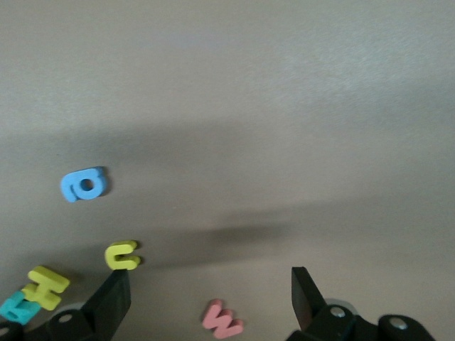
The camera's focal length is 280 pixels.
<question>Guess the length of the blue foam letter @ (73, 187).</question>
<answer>35 millimeters.</answer>
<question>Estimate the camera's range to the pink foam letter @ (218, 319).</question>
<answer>233 millimeters.</answer>
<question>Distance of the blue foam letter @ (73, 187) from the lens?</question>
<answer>211 millimeters.</answer>
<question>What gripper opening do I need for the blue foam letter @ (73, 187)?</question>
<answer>24 millimeters.</answer>
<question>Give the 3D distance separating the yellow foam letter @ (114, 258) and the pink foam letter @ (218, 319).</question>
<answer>101 millimeters.</answer>
